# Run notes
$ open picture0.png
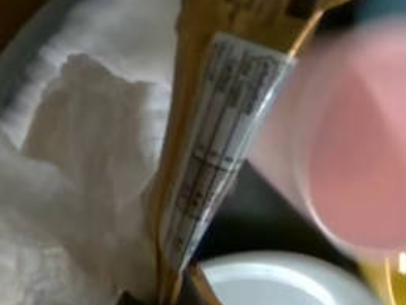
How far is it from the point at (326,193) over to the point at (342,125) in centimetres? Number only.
2.3
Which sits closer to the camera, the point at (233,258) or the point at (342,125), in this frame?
point at (342,125)
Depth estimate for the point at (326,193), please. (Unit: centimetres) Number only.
17.1
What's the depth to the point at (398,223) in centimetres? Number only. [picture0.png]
18.6
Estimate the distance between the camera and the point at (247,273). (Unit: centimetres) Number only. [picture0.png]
25.5
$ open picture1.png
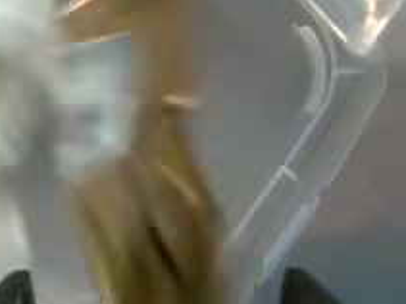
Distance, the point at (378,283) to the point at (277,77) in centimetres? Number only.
9.7
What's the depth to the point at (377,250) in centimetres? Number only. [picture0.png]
18.2
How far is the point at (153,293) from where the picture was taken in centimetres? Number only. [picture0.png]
8.2
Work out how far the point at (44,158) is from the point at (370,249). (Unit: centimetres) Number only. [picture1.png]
12.3
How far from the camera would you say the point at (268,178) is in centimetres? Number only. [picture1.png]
27.9
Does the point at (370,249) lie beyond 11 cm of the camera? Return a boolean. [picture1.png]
True
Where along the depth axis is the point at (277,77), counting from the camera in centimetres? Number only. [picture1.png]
27.2
